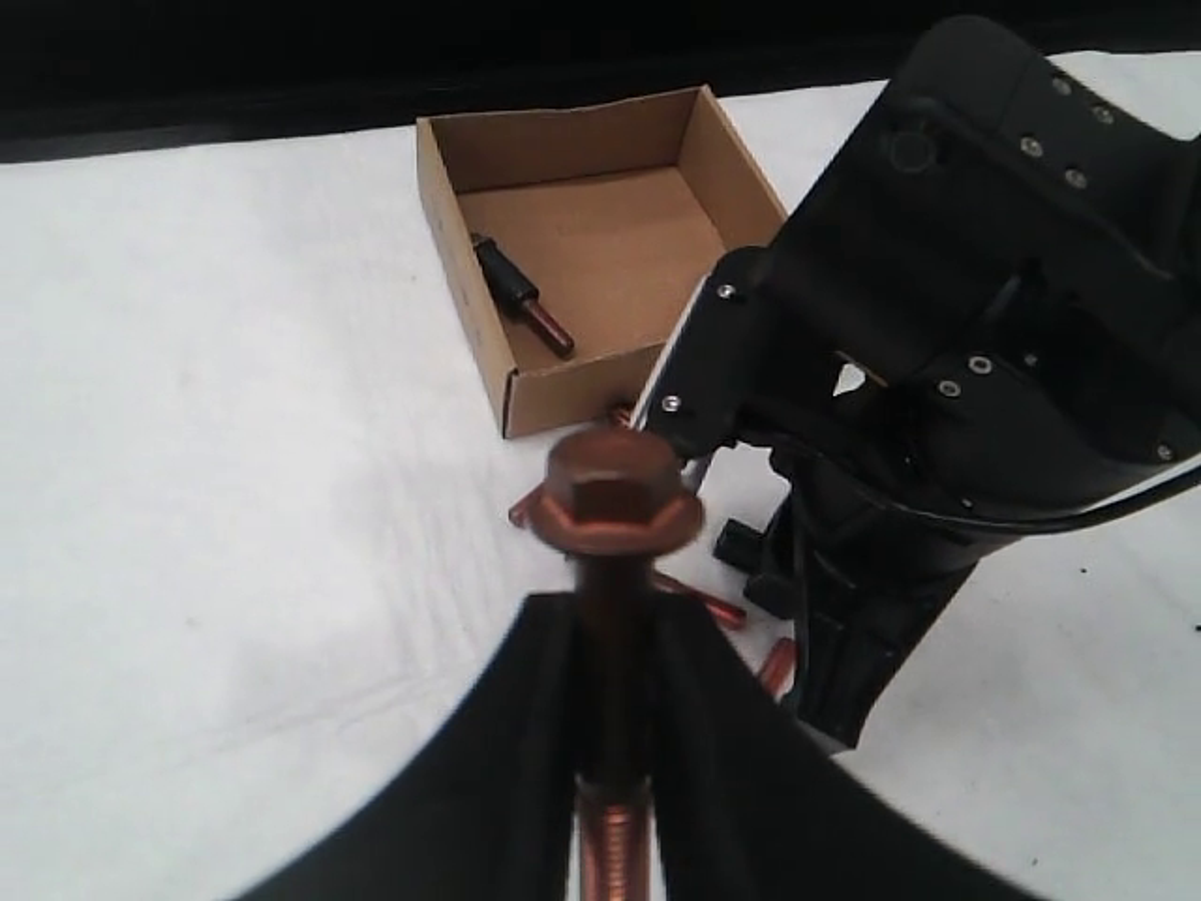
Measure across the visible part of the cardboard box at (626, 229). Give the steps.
Actual size ≈ 15.6 cm
Endpoints: (450, 287), (768, 184)
Size in pixels = sqrt((768 - 450)^2 + (287 - 184)^2) = 334 px
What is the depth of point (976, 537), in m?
0.24
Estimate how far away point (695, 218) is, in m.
0.49
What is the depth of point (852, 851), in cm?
6.5
